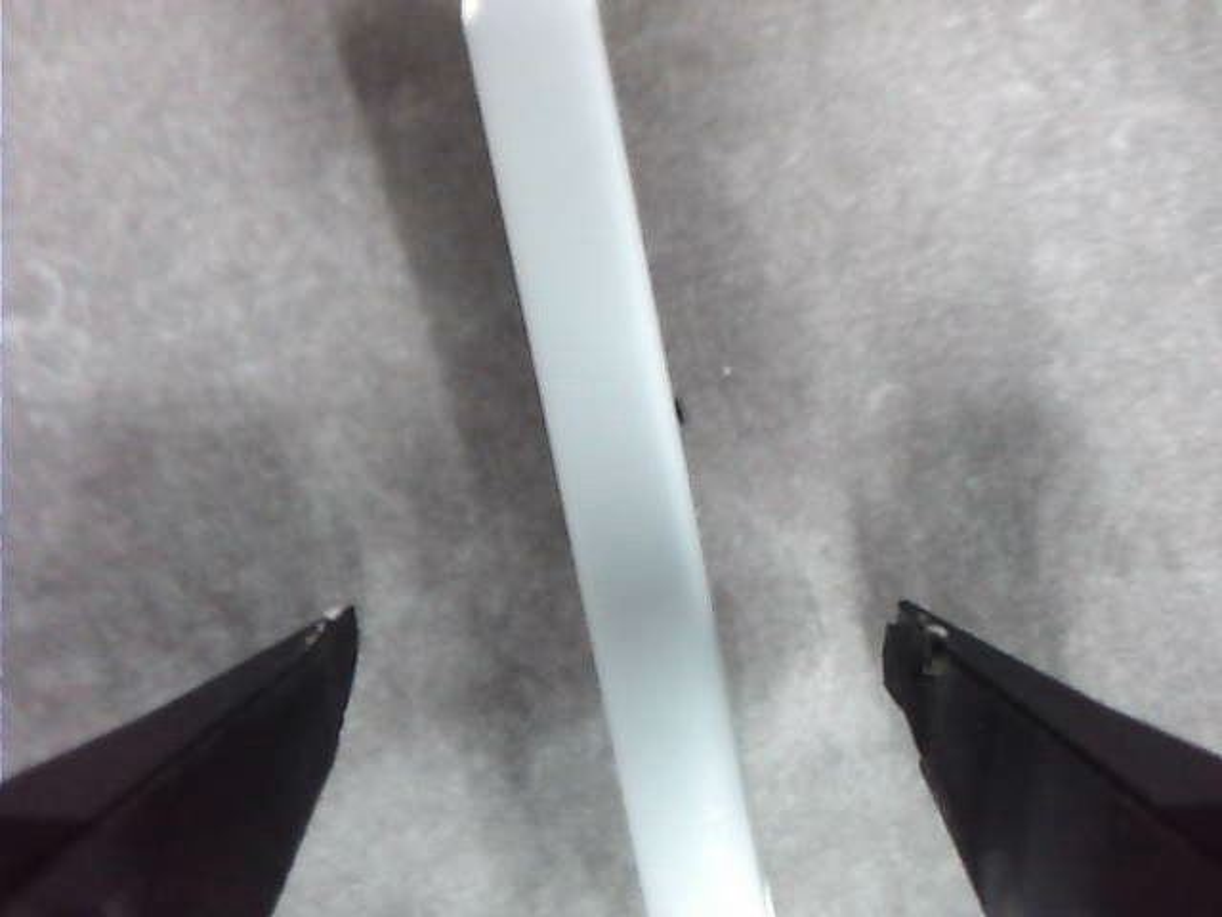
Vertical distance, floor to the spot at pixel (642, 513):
0.021 m
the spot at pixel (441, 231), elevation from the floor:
0.000 m
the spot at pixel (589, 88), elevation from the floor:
0.027 m
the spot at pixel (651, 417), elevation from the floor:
0.023 m
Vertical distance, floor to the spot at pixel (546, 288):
0.023 m
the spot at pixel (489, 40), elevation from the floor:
0.025 m
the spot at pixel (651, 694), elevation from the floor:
0.017 m
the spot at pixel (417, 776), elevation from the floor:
0.000 m
